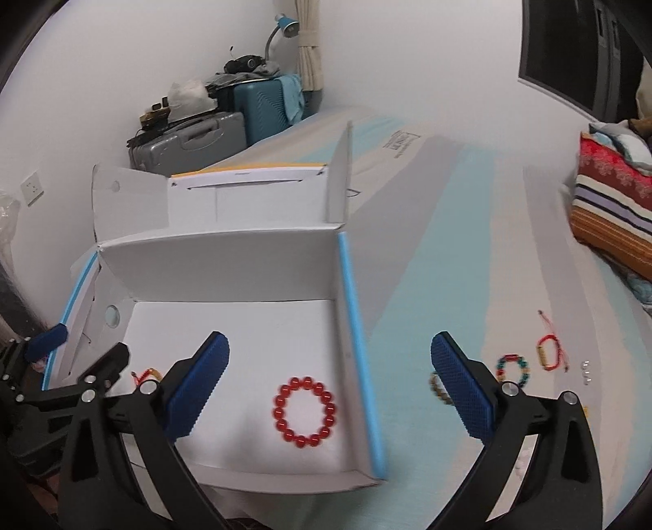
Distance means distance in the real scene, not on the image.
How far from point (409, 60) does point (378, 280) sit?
3.600 ft

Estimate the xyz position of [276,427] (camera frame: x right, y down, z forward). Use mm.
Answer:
(-58, 166, 216)

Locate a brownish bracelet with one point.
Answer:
(438,387)

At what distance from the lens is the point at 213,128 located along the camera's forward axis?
74.6cm

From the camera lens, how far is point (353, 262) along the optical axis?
1.310ft

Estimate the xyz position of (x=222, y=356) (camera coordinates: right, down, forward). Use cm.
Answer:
(-5.0, 4.1, 10.1)

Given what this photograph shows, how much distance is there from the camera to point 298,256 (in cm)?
27.7

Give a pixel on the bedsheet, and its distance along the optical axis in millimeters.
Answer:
(468,228), 501 millimeters

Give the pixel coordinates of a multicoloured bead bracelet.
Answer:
(513, 369)

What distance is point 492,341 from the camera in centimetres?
28.9

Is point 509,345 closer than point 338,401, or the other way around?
point 338,401

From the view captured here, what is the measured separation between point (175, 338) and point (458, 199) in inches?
27.42

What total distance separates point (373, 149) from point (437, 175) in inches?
10.09

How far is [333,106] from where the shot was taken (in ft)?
3.751

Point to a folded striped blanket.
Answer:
[611,208]

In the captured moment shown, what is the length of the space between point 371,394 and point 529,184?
101.3cm

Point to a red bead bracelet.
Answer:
(303, 412)

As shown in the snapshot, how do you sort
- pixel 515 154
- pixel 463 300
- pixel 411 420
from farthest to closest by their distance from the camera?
pixel 515 154, pixel 463 300, pixel 411 420

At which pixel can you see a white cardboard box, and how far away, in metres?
(227,261), 0.273 metres

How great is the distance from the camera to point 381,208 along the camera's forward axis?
1.756ft

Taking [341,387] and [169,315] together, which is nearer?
[341,387]

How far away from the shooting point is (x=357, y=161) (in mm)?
740

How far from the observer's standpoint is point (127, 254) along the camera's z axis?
0.800 ft
